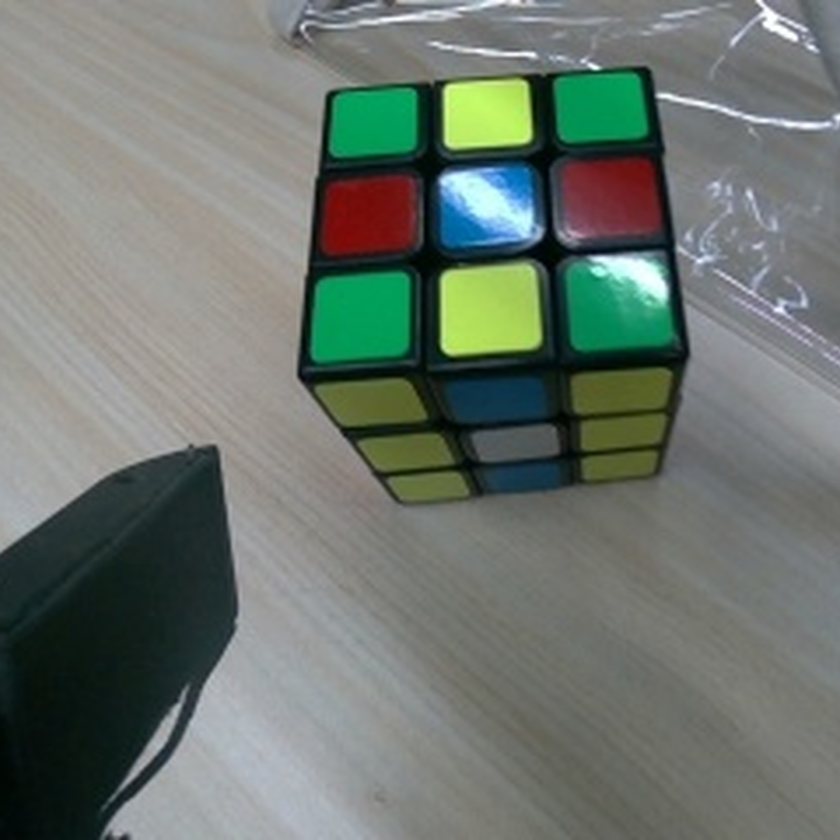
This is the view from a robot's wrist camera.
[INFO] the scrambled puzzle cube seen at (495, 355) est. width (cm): 5.4
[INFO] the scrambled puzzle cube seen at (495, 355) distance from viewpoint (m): 0.109
